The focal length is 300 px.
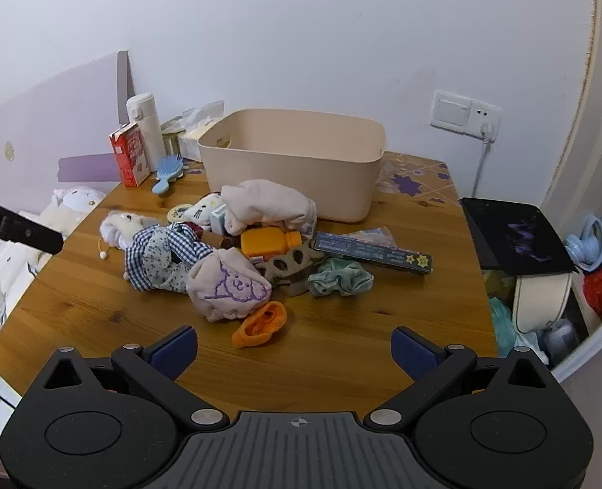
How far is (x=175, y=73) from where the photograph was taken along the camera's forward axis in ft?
2.404

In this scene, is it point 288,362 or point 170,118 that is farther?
point 170,118

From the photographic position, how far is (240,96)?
740 millimetres

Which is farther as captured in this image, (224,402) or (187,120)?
(187,120)

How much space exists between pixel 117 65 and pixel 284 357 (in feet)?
3.081

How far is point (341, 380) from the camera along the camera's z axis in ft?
1.017

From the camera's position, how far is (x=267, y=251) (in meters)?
0.410

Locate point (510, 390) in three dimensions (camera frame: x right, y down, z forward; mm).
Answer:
(52, 36, 56)

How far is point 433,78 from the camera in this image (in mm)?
572

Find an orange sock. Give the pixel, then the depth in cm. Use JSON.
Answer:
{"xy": [262, 325], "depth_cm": 35.3}

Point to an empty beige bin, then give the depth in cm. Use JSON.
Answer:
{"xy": [295, 156], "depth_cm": 42.3}

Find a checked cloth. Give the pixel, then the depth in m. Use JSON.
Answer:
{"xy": [158, 258], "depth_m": 0.395}

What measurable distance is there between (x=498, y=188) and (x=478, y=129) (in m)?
0.177

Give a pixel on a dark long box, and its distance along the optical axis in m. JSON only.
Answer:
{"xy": [373, 254], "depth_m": 0.397}

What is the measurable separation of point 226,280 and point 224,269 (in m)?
0.013

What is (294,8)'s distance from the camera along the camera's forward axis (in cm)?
55.2

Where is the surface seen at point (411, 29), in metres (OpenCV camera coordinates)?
(0.242, -0.475, 0.515)

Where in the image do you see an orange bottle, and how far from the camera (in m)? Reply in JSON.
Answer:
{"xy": [267, 239], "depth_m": 0.424}

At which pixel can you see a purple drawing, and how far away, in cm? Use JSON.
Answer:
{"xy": [227, 286], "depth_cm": 33.2}

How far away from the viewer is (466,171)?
0.685 m

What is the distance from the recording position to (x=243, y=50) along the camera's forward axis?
25.66 inches

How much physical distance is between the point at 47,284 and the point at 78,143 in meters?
0.765

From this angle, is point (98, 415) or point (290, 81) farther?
point (290, 81)
